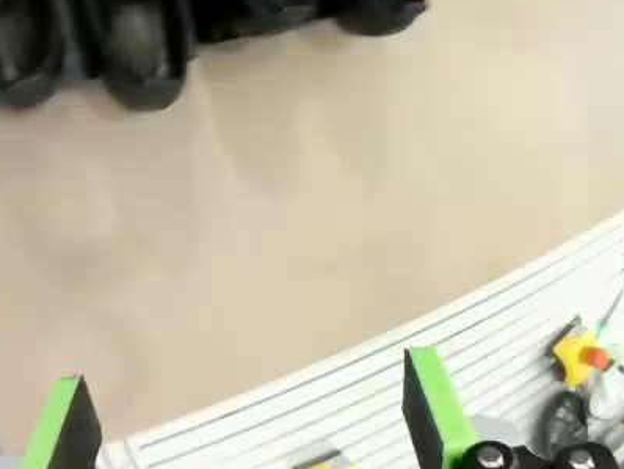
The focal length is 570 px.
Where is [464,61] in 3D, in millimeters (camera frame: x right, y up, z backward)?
(193, 210, -666)

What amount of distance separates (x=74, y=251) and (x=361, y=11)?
34.0 cm

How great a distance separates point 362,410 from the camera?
2.605 feet

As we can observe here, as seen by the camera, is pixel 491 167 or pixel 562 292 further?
pixel 562 292

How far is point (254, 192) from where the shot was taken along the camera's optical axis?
1.854 ft

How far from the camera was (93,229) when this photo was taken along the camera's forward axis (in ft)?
1.65

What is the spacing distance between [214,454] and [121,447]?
123 millimetres

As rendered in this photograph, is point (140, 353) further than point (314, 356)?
No

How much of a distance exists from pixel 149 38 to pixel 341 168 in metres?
0.25

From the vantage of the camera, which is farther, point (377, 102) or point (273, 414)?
point (273, 414)

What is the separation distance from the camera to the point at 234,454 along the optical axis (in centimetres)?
71.9

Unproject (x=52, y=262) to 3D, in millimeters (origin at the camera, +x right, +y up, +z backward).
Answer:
(-239, -28, -488)

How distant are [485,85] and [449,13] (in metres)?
0.10

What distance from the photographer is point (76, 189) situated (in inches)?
19.44

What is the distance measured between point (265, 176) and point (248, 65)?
115 mm

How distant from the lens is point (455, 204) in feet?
2.19

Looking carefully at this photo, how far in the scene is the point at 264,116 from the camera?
1.854 feet

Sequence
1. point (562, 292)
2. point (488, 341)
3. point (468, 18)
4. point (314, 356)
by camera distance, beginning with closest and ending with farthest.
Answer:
point (314, 356)
point (468, 18)
point (488, 341)
point (562, 292)

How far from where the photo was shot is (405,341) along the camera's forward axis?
81.4 centimetres

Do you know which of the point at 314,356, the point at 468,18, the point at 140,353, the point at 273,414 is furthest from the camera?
the point at 273,414

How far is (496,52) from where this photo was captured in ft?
2.26

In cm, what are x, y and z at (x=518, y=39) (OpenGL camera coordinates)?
(28.3, 25.7, -70.4)

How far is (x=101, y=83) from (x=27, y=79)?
171 mm
